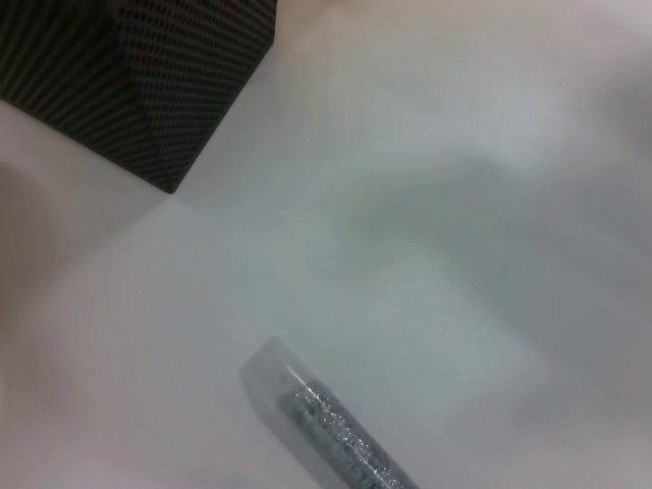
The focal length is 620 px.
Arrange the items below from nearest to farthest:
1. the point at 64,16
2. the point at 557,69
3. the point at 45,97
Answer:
the point at 64,16, the point at 45,97, the point at 557,69

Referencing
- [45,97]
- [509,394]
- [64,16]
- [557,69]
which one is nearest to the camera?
[64,16]

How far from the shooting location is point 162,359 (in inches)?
7.78

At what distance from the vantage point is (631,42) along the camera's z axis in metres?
0.252

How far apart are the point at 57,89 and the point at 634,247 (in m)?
0.199

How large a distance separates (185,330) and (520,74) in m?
0.159

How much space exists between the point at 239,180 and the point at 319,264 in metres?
0.041

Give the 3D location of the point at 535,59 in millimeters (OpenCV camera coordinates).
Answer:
(85, -74, 245)

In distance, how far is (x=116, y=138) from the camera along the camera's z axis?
18.5cm

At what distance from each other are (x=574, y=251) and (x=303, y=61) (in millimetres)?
121

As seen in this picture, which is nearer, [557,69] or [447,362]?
[447,362]

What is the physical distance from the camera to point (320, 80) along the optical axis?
232mm

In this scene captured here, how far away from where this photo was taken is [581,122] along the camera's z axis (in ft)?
0.787

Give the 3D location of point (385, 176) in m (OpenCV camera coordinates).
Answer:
(0.024, -0.026, 0.225)

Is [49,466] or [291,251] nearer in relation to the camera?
[49,466]

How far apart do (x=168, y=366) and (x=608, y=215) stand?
165mm

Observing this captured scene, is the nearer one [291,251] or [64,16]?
[64,16]

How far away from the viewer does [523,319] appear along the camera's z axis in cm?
21.5

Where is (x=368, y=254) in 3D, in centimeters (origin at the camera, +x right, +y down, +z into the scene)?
(1.7, 0.2, 21.5)

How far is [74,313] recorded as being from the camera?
199mm

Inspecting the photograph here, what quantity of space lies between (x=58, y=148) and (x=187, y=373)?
8.9cm

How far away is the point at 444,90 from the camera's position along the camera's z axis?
0.237 metres

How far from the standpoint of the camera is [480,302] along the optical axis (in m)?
0.215
